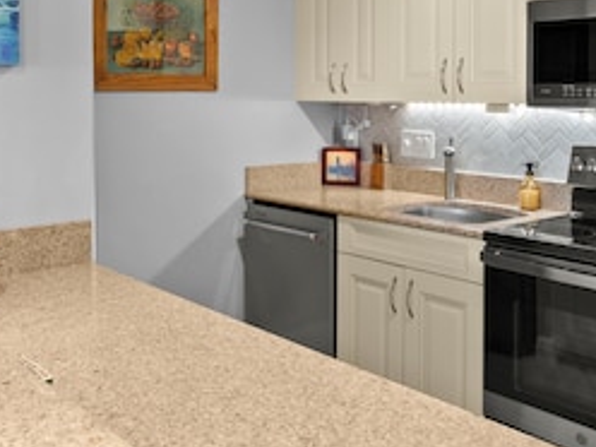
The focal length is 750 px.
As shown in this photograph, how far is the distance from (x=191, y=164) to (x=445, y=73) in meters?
1.28

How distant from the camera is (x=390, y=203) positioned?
11.5 feet

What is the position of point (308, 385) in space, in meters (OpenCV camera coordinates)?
(0.02, 0.27, 1.31)

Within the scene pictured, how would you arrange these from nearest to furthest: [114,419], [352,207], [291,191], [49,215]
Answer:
1. [114,419]
2. [49,215]
3. [352,207]
4. [291,191]

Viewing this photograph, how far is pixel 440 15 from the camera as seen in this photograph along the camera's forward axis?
3208mm

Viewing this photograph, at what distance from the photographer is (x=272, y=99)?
3.89 metres

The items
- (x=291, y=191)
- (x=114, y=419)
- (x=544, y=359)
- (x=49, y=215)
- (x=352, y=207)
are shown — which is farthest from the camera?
(x=291, y=191)

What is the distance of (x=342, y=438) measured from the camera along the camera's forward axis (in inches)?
43.5

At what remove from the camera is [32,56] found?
2.07 meters

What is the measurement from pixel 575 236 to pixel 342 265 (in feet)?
3.42

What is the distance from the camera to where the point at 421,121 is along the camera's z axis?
3.75 m

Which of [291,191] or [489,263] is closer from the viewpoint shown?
[489,263]

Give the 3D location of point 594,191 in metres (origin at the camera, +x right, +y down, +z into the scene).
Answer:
(1.20, -0.14, 3.01)

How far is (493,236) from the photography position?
2713mm

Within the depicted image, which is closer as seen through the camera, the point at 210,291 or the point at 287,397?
the point at 287,397

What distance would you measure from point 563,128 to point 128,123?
1924 millimetres

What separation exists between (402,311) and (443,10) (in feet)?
4.28

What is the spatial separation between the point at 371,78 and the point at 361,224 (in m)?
0.79

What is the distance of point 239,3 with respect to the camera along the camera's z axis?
368cm

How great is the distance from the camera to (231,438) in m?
1.12

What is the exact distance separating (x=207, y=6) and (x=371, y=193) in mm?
1240

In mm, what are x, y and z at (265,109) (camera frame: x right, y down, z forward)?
(-168, -605, 3866)

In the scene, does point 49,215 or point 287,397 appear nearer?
point 287,397
